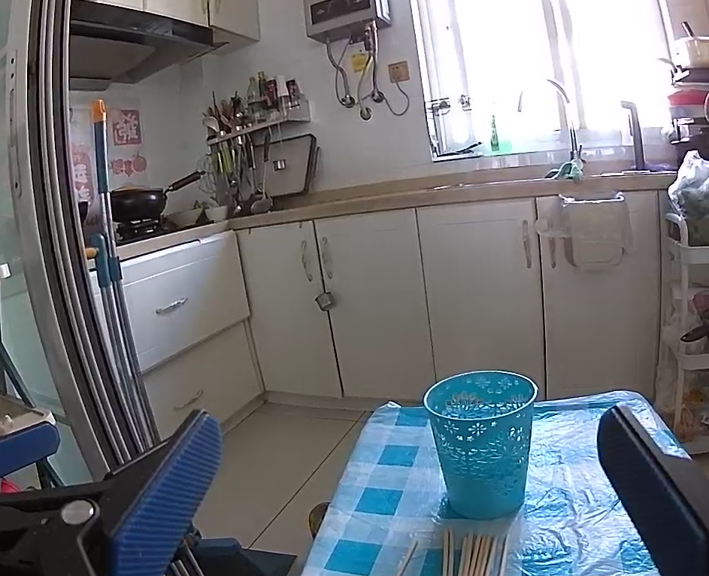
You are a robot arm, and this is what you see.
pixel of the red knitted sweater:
Not in frame.
pixel of the desk:
(x=598, y=571)
